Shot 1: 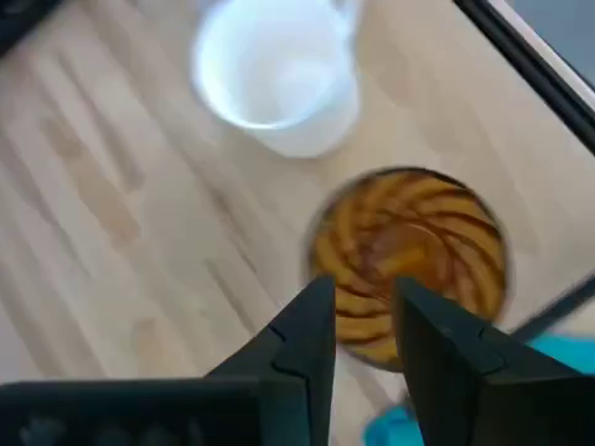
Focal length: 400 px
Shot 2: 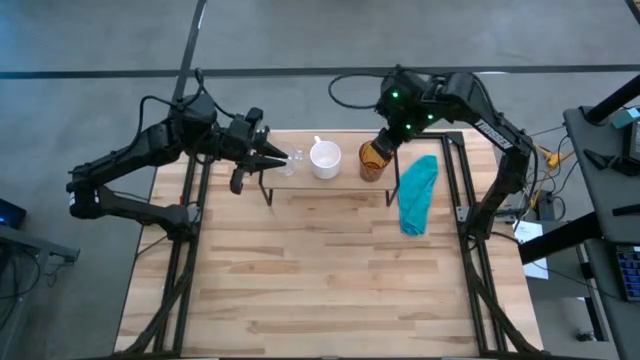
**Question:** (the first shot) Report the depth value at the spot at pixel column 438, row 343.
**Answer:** 7.4 cm.

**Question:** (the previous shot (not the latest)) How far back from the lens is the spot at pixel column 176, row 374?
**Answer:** 48.1 cm.

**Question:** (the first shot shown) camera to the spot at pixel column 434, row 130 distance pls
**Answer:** 28.3 cm.

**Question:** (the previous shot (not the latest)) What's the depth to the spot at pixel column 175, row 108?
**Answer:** 51.3 cm.

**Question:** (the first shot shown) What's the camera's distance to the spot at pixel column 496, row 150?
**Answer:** 27.0 cm.

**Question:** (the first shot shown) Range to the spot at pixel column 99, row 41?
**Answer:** 55.3 cm.

